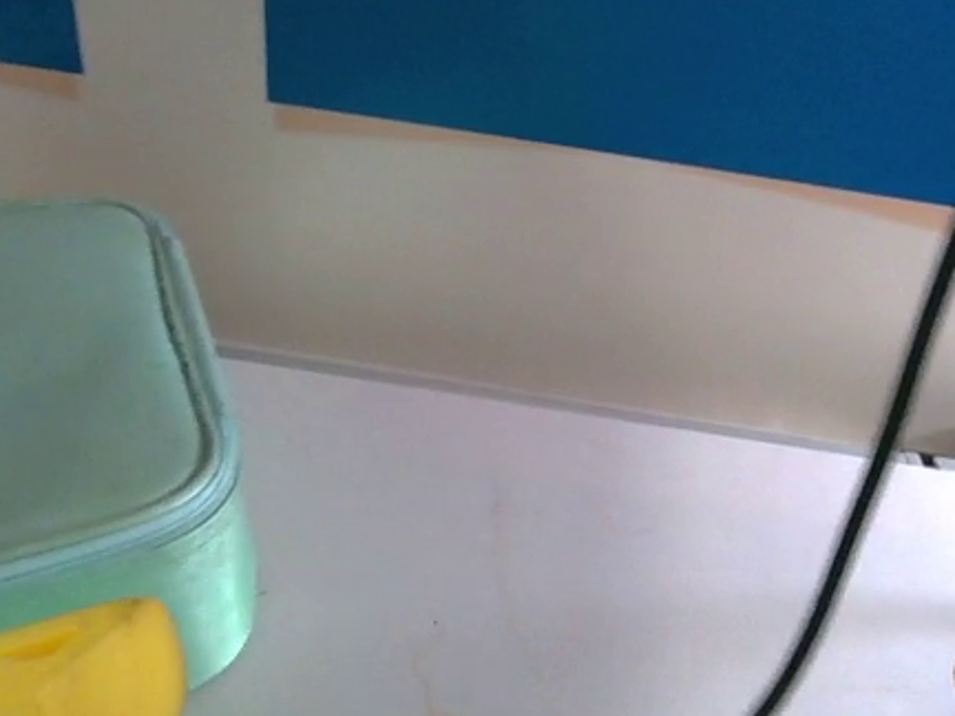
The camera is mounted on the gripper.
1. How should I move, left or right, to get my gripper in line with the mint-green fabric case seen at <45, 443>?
left
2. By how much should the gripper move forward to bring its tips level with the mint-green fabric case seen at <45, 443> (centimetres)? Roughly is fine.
17 cm
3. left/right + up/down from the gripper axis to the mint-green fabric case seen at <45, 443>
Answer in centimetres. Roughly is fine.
18 cm to the left, 9 cm down
